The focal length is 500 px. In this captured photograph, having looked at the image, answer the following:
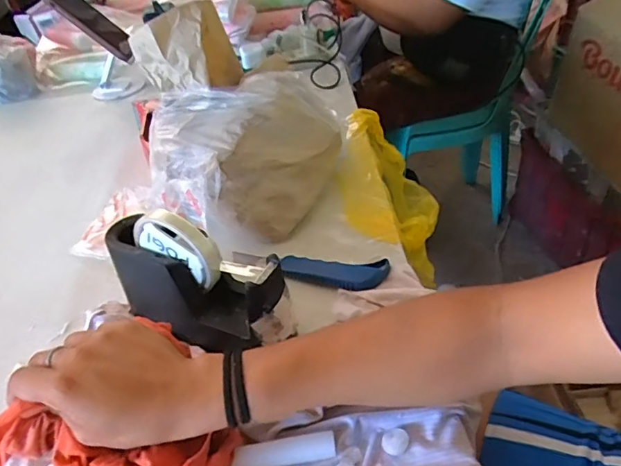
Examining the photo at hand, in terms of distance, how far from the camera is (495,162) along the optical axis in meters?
1.531

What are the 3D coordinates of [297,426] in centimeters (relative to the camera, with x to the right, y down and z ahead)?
(-1.0, 15.5, 39.9)

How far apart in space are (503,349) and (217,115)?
0.423 m

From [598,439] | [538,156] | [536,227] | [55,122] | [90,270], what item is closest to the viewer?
[598,439]

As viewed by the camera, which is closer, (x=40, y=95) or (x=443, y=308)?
(x=443, y=308)

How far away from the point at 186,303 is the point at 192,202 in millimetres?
145

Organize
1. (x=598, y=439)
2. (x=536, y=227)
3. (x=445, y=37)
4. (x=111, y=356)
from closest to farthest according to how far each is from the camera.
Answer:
(x=111, y=356)
(x=598, y=439)
(x=445, y=37)
(x=536, y=227)

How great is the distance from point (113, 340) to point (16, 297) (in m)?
0.297

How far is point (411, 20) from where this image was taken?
1.101 meters

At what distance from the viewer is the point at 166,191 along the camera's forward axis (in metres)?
0.565

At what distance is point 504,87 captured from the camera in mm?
1232

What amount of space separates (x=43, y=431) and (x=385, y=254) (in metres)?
0.345

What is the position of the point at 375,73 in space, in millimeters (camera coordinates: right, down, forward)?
(160, -393, 1234)

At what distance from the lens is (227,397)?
33.9 cm

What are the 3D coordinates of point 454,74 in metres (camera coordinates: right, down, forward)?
(0.350, -0.385, 1.215)

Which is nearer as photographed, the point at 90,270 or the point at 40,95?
the point at 90,270

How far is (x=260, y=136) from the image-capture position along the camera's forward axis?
0.579 metres

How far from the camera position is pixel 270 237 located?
1.891 feet

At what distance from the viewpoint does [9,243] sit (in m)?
0.647

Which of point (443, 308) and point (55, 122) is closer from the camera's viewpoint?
point (443, 308)

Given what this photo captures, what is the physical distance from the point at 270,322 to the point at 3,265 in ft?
1.312

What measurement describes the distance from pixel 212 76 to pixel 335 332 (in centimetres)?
44.1

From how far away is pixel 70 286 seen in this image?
575 millimetres
